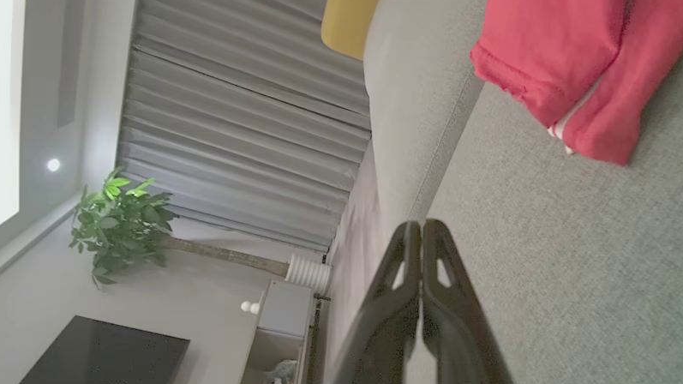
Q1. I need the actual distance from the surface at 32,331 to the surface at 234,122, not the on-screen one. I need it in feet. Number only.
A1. 6.6

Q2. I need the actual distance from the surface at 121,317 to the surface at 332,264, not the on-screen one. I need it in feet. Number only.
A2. 5.1

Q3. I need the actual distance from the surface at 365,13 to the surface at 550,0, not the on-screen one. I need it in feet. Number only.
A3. 8.9

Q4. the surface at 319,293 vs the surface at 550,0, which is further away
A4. surface at 319,293

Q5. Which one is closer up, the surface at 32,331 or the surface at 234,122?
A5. surface at 32,331

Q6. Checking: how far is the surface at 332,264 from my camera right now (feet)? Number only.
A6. 12.5

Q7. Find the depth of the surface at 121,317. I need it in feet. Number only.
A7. 10.1

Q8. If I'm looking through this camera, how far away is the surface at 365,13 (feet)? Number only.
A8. 8.8

